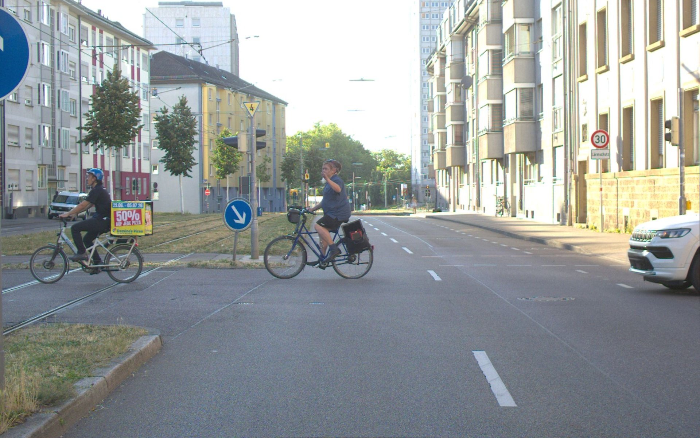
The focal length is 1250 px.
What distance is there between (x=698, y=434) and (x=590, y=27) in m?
38.2

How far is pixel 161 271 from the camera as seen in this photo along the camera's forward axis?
73.3 feet

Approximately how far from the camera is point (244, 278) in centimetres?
2113

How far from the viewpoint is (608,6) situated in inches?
1636

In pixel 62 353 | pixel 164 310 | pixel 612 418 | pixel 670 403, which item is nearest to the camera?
pixel 612 418

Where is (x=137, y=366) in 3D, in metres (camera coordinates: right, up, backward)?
(-1.68, -1.20, -10.00)

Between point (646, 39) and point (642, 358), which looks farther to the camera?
point (646, 39)

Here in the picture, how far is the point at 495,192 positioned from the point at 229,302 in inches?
2200

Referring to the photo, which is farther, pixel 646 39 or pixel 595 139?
pixel 595 139

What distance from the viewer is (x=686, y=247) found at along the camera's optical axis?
17.6m

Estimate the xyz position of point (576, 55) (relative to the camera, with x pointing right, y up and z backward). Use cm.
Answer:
(847, 584, -4633)

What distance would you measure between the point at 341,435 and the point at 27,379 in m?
2.60

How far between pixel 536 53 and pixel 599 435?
4696 cm

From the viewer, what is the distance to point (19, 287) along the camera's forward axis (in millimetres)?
19168

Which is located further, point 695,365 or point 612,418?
point 695,365

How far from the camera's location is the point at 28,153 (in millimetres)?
79429

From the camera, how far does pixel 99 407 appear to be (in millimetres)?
8405

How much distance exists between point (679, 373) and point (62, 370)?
199 inches

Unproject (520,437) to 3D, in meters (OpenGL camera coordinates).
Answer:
(1.08, -1.39, -7.81)

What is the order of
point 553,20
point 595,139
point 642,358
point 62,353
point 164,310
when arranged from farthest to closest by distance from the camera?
1. point 553,20
2. point 595,139
3. point 164,310
4. point 642,358
5. point 62,353

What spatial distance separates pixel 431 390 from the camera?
9543 millimetres

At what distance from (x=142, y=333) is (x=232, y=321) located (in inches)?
89.8

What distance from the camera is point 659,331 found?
1346cm
